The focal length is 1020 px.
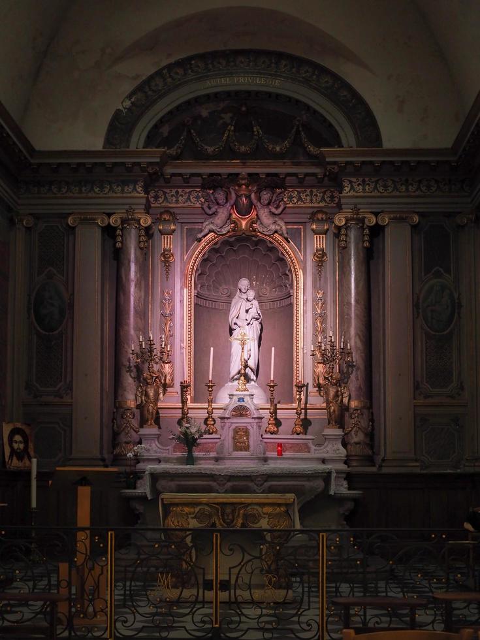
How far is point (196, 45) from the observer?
1623 cm

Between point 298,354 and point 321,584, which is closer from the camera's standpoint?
point 321,584

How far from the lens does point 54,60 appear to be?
16.0m

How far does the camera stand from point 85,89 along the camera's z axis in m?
16.1

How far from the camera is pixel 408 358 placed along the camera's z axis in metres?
15.4

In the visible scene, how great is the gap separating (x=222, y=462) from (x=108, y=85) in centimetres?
623

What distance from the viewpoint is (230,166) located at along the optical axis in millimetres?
16266

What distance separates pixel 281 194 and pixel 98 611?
8.34 m

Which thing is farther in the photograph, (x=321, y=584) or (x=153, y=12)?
(x=153, y=12)

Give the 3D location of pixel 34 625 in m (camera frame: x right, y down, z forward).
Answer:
(-1.65, 2.46, 8.23)

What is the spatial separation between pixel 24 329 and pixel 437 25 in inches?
306

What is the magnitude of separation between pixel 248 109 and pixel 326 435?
5.48m

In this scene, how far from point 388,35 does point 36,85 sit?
5.54 metres

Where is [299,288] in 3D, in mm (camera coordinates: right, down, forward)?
(941, -491, 16219)

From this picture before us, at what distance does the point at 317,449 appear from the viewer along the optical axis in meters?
14.9

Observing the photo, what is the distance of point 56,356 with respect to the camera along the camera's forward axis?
15688 mm

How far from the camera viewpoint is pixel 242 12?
15.8 m

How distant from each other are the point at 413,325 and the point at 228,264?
10.7 ft

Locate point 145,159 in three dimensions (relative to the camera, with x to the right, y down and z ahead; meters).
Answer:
(-1.45, -2.45, 15.66)

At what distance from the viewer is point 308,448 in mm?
15320
